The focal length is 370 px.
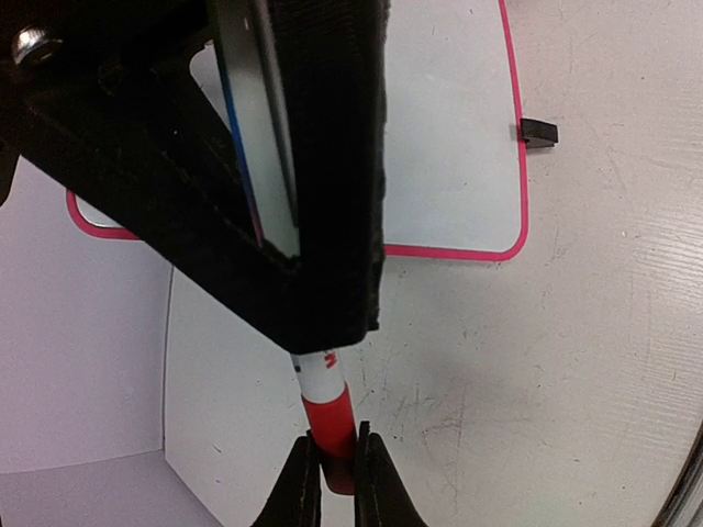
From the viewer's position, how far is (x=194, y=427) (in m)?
0.546

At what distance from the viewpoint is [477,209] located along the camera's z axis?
0.723 feet

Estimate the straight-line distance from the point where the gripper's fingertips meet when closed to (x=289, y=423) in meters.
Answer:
0.342

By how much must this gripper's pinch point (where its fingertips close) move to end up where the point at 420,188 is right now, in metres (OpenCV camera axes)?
(0.045, -0.091, 0.117)

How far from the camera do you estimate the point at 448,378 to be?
0.935ft

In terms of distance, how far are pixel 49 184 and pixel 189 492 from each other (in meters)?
0.625

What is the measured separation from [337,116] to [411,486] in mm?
349

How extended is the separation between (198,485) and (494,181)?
0.659 metres

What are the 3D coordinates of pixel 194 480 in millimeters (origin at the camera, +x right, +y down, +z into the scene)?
(-263, 400, 552)

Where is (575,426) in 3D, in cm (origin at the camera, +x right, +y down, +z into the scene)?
(16.9, 12.3, 21.6)

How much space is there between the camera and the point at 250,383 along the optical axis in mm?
448

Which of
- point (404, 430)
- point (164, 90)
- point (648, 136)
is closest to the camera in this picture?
point (164, 90)

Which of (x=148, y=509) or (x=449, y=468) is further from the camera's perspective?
(x=148, y=509)

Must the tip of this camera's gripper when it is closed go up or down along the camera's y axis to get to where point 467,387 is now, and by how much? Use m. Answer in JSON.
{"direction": "down", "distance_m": 0.052}

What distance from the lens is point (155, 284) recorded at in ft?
2.044

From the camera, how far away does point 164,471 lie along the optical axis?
64.7 centimetres

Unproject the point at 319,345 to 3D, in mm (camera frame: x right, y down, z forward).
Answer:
(-4, 16, 64)

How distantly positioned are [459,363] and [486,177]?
14.8 cm

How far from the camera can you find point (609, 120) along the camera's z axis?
21.2cm

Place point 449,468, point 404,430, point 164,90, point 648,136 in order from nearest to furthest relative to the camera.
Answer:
point 164,90 < point 648,136 < point 449,468 < point 404,430

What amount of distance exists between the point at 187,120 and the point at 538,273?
10.00 inches

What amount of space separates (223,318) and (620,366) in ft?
1.508

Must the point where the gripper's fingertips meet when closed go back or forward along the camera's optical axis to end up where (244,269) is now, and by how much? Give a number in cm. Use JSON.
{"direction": "back", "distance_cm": 3.8}

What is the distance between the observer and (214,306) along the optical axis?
0.510 m

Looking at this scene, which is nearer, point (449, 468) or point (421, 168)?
point (421, 168)

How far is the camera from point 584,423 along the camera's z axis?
21.2 cm

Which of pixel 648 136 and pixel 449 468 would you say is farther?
pixel 449 468
